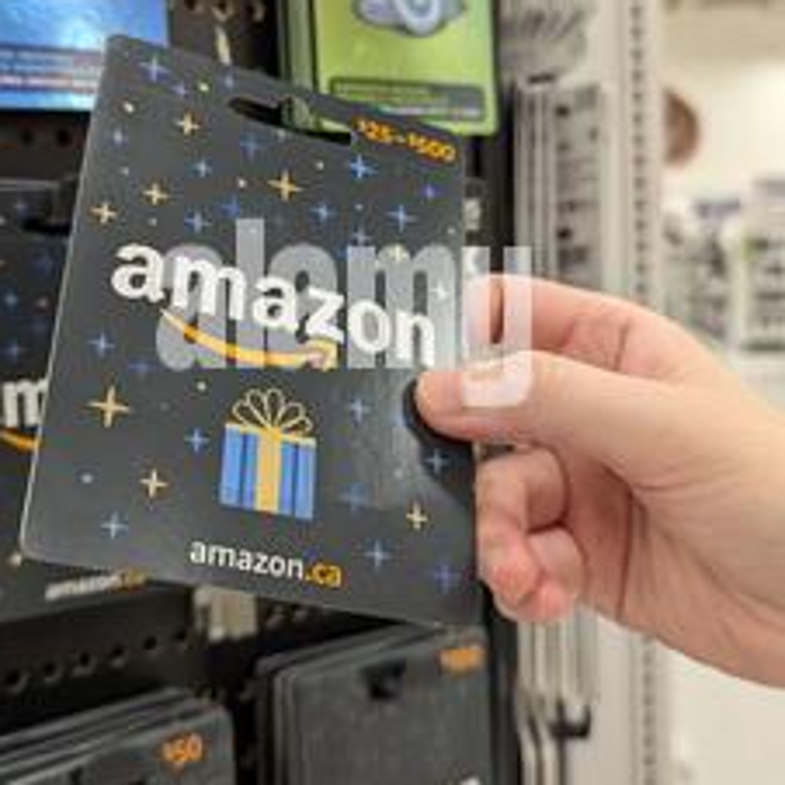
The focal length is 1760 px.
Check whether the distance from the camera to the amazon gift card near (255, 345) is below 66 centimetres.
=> Yes
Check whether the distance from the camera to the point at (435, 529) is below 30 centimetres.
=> No
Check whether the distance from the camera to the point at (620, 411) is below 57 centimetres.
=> Yes
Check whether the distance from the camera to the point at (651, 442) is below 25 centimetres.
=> No
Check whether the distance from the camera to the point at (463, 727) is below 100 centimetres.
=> Yes
